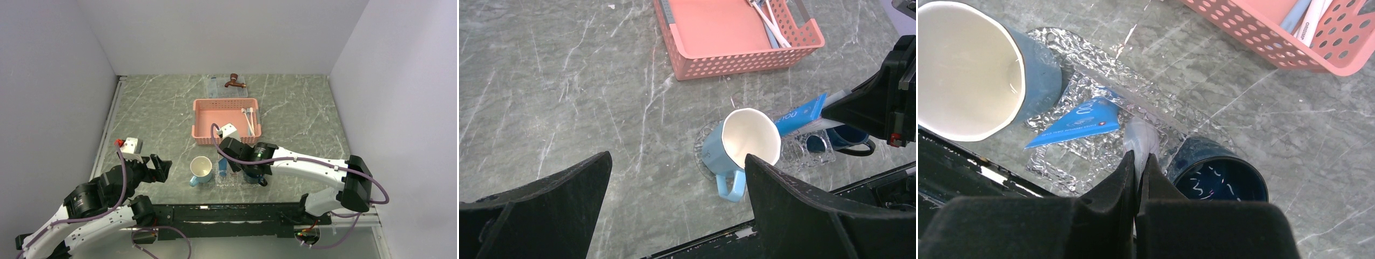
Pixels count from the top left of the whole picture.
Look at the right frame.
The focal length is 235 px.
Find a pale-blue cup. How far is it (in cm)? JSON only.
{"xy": [966, 70], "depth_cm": 17.9}
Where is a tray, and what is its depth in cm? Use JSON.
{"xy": [1101, 64], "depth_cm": 25.6}
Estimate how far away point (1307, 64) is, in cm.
21.3
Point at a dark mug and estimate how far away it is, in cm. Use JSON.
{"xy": [1219, 180], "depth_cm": 26.4}
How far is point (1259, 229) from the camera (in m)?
0.030
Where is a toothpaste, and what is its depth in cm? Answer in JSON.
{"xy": [1080, 125], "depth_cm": 13.5}
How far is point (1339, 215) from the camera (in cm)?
31.3
